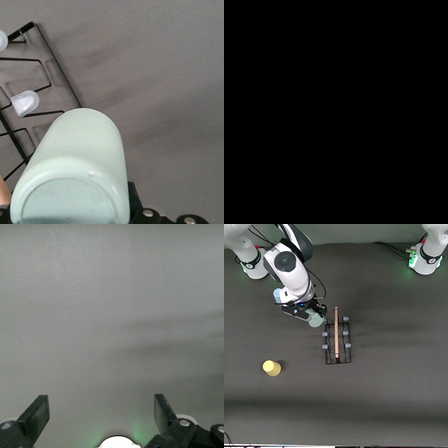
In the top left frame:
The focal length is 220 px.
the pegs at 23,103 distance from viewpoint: 0.20 m
